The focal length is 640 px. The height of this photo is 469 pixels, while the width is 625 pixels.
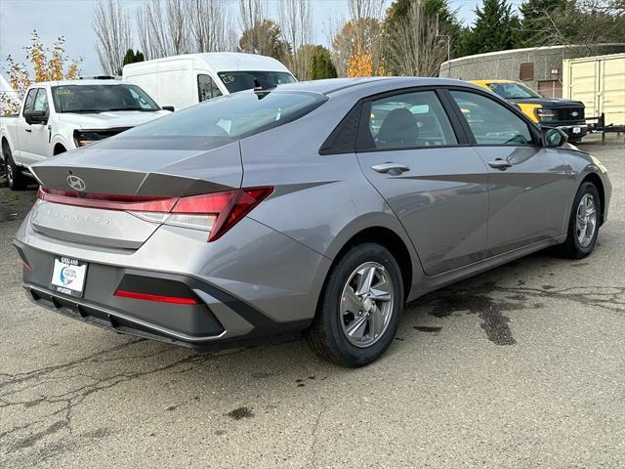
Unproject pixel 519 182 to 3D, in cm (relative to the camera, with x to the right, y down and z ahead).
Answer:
(145, -37, 448)

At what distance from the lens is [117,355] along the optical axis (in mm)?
3779

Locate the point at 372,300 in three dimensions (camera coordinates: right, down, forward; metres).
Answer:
(0.33, 0.36, 3.46)

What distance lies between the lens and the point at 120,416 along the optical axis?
9.95 feet

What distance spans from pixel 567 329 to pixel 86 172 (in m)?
2.91

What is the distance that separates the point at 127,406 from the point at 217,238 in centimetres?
103

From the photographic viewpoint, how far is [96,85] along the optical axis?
33.5ft

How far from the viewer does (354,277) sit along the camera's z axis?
3.35 metres

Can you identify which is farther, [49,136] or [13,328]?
[49,136]

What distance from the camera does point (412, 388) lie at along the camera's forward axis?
3209 millimetres

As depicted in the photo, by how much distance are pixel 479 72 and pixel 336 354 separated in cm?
3179

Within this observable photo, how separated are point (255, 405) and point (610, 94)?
1990 cm

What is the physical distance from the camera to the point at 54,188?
333 cm

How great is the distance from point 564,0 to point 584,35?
303cm

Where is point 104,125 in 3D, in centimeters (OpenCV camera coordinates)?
(-282, -147, 862)

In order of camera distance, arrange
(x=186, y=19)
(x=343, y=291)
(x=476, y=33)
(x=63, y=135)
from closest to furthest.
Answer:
(x=343, y=291) → (x=63, y=135) → (x=186, y=19) → (x=476, y=33)

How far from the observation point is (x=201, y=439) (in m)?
2.81

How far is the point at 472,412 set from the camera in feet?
9.66

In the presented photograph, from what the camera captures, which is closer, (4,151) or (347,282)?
(347,282)

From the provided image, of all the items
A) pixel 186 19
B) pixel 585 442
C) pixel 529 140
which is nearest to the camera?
pixel 585 442

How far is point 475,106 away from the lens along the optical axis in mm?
4492

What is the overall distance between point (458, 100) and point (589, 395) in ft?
6.87

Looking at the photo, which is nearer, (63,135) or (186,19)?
(63,135)
